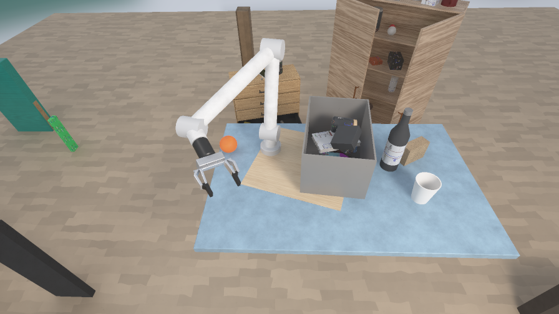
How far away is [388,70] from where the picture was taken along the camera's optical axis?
81.59 inches

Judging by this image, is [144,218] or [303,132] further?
[144,218]

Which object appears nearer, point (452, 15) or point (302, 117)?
point (452, 15)

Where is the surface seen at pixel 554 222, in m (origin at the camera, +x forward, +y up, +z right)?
(1.940, -0.450, 1.901)

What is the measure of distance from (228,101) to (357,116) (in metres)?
0.61

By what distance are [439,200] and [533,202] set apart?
1.55 m

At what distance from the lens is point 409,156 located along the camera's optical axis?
3.962ft

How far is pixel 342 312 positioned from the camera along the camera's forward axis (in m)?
1.57

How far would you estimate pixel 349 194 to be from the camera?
43.99 inches

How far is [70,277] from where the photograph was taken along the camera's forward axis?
1.48 meters

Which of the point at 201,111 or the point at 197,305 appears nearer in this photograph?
the point at 201,111

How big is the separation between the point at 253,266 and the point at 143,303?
2.172 feet

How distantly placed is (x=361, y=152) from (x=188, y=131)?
0.75m

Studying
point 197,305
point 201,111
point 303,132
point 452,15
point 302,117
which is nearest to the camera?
point 201,111

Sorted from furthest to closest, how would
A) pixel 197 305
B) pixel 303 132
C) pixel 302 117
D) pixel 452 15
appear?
1. pixel 302 117
2. pixel 452 15
3. pixel 197 305
4. pixel 303 132

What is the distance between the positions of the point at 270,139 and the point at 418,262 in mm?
1281

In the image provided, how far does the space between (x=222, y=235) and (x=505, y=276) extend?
5.752ft

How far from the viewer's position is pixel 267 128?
1.23 meters

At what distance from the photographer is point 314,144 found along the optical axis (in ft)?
4.45

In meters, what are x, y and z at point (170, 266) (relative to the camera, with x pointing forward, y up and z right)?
(1.781, -0.693, -0.689)

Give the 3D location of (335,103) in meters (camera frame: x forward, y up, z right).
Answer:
(1.265, 0.243, 0.254)

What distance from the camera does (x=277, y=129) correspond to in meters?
1.23

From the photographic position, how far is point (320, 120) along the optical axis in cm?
134.6
